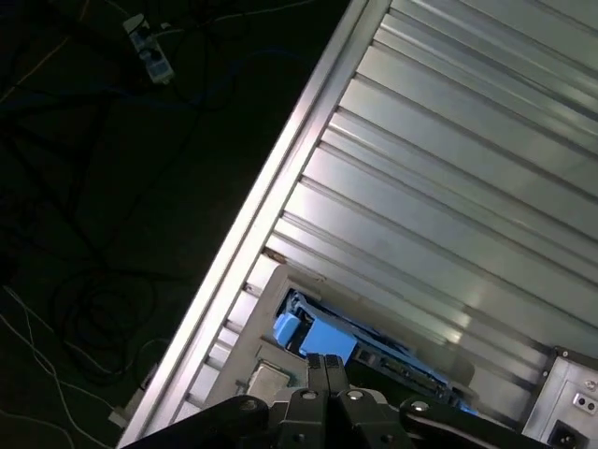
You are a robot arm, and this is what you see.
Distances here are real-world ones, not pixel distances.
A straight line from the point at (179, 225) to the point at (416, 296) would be 37.7 in long.
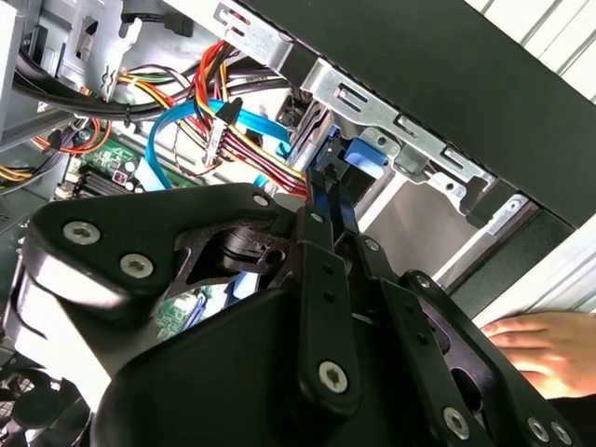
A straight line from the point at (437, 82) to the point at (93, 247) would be 4.5 in long.
